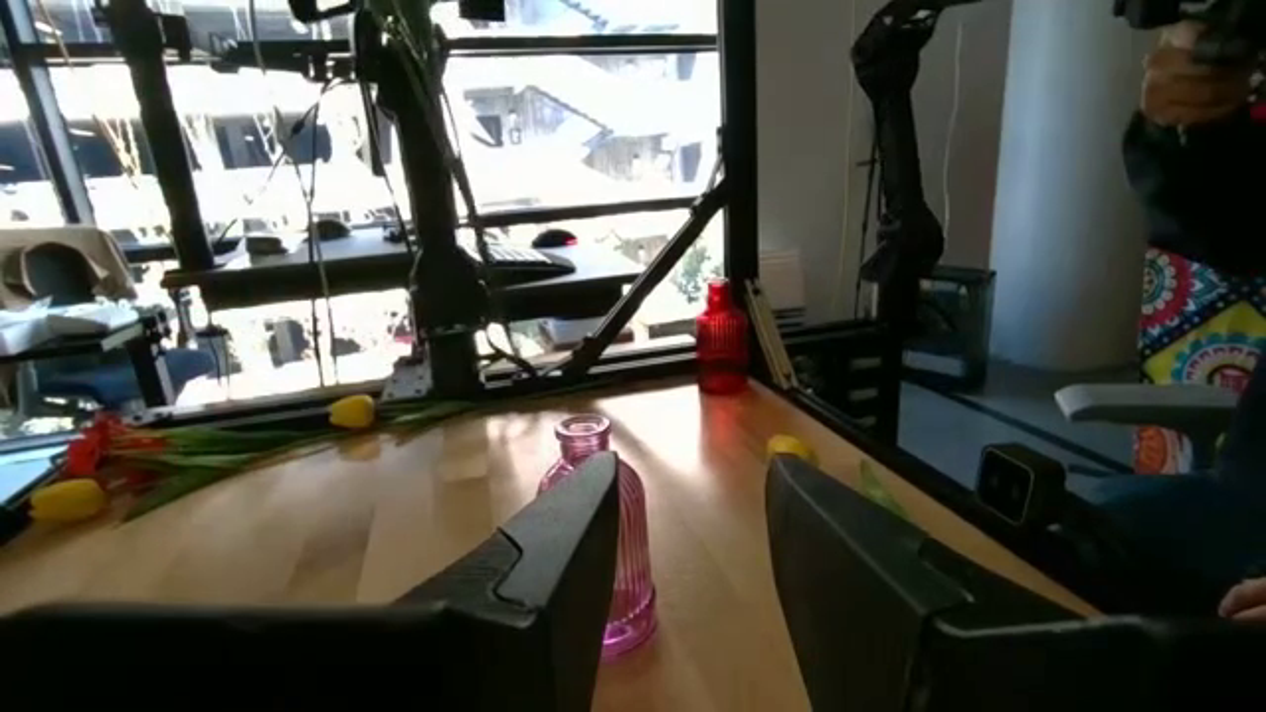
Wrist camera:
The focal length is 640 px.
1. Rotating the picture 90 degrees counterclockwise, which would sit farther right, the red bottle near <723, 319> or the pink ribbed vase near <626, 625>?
the pink ribbed vase
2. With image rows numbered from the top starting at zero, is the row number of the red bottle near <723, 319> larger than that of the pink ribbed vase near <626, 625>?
no
